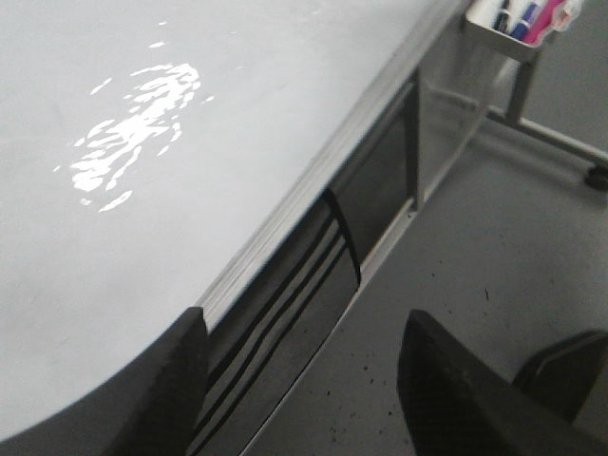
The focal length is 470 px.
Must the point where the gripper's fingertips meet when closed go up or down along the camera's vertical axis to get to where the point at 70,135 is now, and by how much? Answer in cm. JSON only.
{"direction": "up", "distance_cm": 7.1}

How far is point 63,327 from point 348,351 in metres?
0.890

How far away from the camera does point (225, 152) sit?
0.290m

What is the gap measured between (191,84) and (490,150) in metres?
1.104

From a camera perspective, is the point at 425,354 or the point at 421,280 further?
the point at 421,280

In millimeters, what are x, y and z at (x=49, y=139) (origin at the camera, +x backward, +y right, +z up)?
(-242, -131, 36)

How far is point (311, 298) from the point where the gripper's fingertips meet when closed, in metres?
0.407

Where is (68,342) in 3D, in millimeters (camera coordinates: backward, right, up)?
(-255, -127, -72)

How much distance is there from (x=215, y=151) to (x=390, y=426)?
0.892 m

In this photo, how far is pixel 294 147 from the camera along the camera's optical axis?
1.028 ft

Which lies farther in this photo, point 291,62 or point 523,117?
point 523,117

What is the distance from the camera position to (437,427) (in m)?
0.089

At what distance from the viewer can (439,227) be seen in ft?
3.829

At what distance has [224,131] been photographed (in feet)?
0.945

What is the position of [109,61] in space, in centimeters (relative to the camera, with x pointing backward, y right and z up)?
(-25.2, -10.4, 7.9)

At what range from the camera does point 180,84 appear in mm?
272

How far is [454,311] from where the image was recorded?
3.516 ft

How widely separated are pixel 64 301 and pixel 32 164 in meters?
0.074

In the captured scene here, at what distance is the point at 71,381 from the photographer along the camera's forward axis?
258 mm

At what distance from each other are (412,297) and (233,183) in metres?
0.890

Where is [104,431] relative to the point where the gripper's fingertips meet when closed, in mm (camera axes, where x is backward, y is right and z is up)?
(52, -27, 3)

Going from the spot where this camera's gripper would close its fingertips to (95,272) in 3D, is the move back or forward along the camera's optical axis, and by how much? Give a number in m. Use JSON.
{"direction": "forward", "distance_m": 0.143}

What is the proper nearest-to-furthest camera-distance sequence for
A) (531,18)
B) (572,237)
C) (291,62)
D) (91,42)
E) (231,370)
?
(91,42) < (291,62) < (231,370) < (531,18) < (572,237)

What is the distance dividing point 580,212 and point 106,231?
1156 mm

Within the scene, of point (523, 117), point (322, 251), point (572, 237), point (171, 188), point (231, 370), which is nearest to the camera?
point (171, 188)

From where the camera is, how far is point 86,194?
0.831 feet
